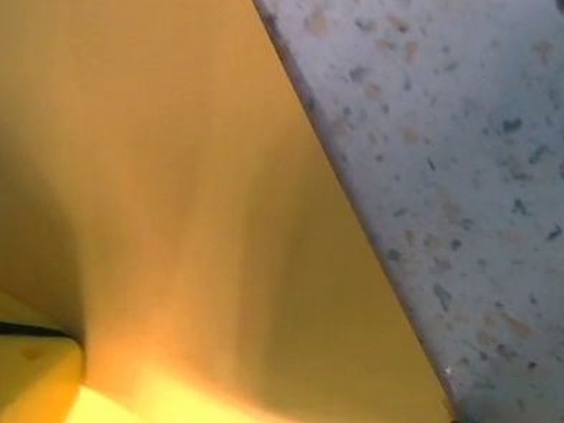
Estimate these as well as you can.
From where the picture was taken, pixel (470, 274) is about 3 in away.
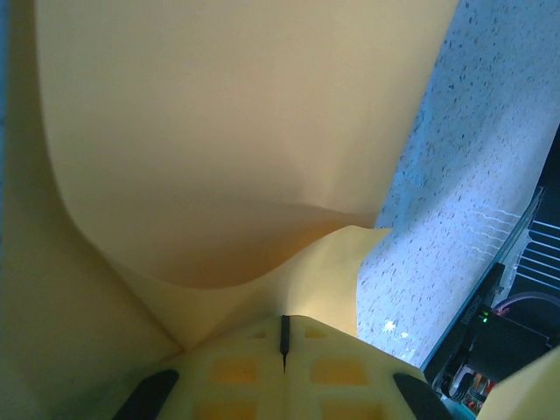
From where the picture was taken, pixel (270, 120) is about 3 in away.
